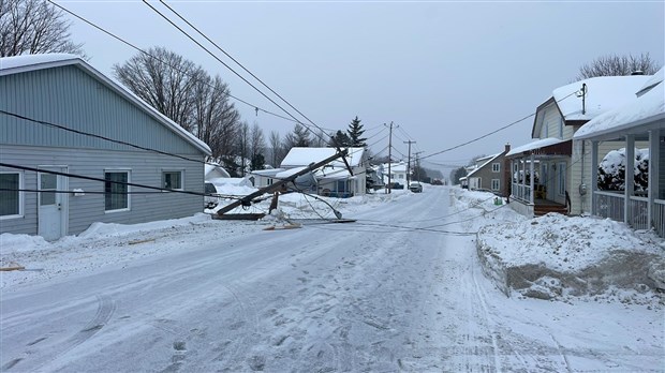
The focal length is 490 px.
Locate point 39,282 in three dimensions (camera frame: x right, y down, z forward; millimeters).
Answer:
(-5197, 1701, 8641)

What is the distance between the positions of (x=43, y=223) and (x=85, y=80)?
16.1 feet

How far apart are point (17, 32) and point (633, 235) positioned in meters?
45.5

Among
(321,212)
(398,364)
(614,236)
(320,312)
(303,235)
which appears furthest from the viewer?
(321,212)

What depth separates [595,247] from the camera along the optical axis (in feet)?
25.7

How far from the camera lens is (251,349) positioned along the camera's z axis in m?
5.23

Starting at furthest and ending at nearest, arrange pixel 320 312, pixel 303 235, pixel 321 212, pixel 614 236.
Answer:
pixel 321 212 → pixel 303 235 → pixel 614 236 → pixel 320 312

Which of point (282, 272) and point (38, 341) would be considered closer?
point (38, 341)

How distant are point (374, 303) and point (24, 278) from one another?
652cm

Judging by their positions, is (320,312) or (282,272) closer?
(320,312)

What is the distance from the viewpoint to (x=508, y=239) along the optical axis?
33.6 ft

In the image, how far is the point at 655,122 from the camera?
8.74 meters

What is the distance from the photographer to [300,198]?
37250 mm

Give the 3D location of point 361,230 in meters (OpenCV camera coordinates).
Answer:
(1.07, 1.61, 17.62)

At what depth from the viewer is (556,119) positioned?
26703mm

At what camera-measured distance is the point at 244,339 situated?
5566 millimetres

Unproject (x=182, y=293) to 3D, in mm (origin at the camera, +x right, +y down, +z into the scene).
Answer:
(-2376, 1695, 7746)

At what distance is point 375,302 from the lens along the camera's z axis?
24.0 feet

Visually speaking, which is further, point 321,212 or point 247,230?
point 321,212

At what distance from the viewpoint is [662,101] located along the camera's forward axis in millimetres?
8695

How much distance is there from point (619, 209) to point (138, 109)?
636 inches

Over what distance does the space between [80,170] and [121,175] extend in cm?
216

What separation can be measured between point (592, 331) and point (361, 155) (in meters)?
57.3
